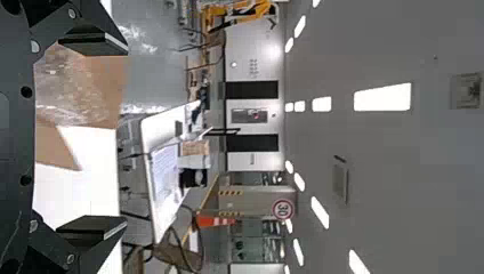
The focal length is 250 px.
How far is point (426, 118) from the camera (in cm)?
216.7
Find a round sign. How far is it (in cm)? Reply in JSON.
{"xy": [283, 208], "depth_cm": 493.7}
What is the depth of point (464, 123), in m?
1.783
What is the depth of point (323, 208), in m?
5.258
